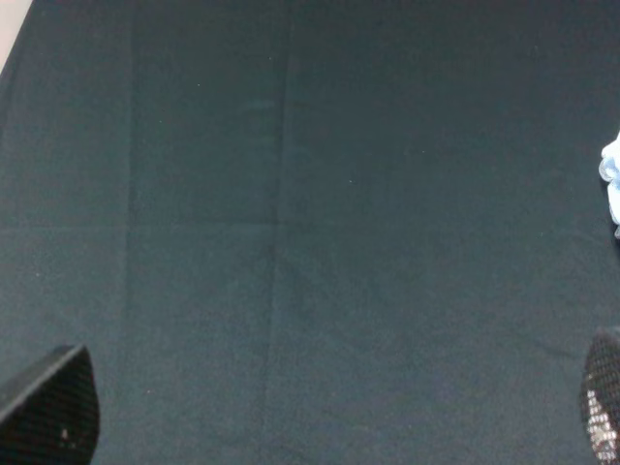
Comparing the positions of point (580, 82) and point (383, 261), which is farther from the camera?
point (580, 82)

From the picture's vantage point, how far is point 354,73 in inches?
18.93

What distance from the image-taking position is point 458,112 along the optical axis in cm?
45.9

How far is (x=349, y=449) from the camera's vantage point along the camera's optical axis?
33.1 centimetres

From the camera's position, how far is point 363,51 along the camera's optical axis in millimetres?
493

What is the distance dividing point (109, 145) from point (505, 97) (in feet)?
1.004

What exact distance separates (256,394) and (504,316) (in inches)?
6.36

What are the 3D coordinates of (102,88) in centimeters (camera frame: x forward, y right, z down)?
(46.8, -16.4, -11.1)

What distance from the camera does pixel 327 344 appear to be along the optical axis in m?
0.362

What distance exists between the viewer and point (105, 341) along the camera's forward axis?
1.185ft

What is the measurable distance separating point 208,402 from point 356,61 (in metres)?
0.295

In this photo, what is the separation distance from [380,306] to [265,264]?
80mm

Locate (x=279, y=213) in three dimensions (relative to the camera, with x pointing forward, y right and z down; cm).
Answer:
(41.0, -2.1, -1.1)

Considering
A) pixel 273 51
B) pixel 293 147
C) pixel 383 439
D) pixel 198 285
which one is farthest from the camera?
pixel 273 51

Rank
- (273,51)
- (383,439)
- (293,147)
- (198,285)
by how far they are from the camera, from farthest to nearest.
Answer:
1. (273,51)
2. (293,147)
3. (198,285)
4. (383,439)

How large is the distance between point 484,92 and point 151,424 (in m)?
0.344

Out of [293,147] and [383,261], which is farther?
[293,147]

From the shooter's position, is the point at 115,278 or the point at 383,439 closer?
the point at 383,439

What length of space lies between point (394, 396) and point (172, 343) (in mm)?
137

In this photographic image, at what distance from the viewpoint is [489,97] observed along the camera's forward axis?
46.8cm

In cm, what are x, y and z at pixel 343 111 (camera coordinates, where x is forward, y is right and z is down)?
(45.9, 2.6, -9.2)

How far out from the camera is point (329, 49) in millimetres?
494

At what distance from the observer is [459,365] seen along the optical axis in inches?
14.03
